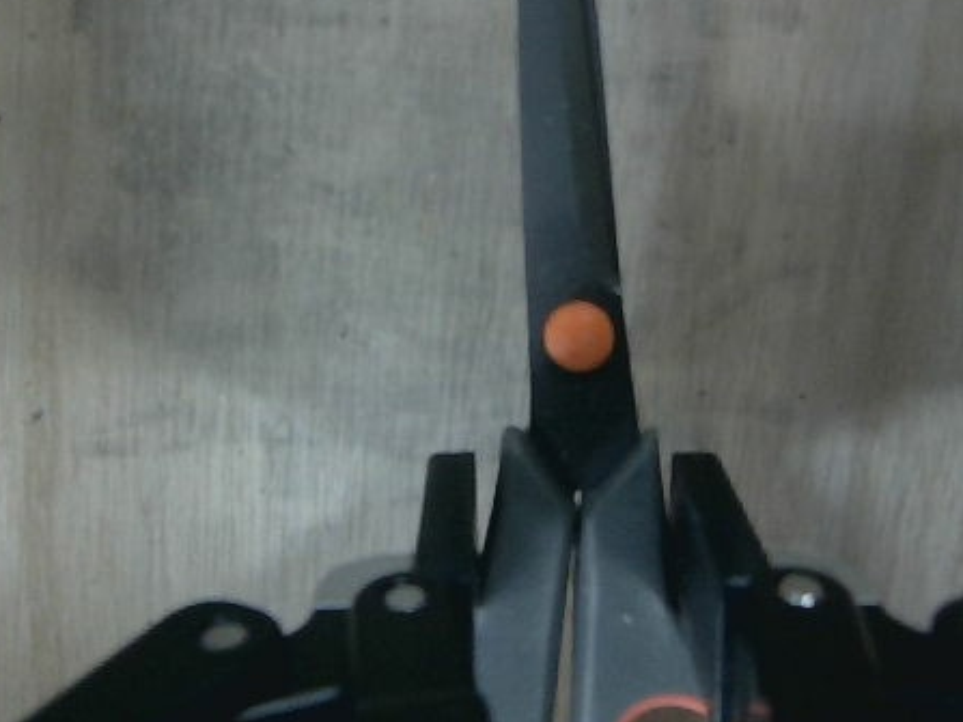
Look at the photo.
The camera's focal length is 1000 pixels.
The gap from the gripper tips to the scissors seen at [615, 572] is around 0.9 in.
